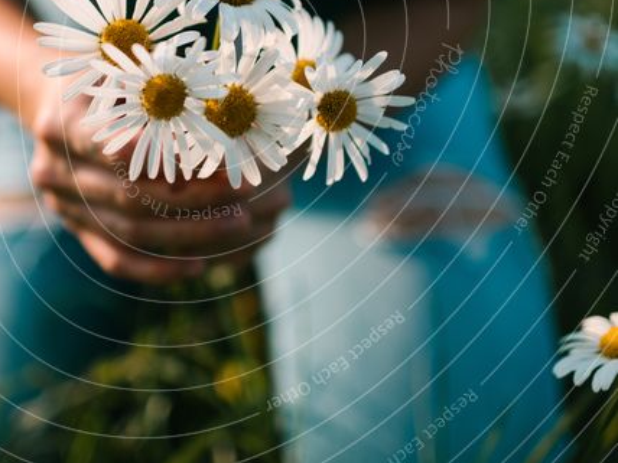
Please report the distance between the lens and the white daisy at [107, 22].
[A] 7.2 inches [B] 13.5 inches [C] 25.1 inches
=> [C]
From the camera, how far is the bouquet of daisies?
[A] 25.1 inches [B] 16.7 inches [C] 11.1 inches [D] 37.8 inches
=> [A]
